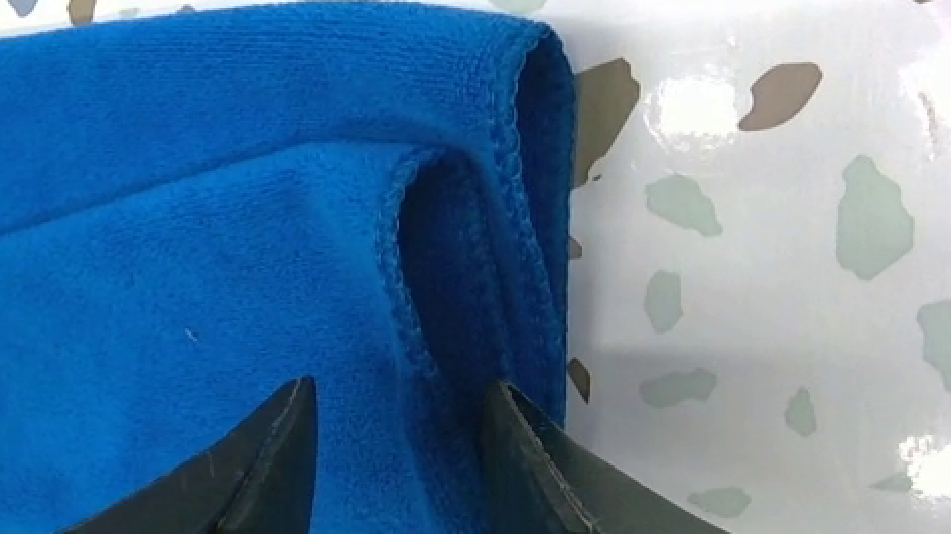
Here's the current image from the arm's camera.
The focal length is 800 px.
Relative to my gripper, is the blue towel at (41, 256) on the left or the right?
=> left
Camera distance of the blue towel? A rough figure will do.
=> 19 cm
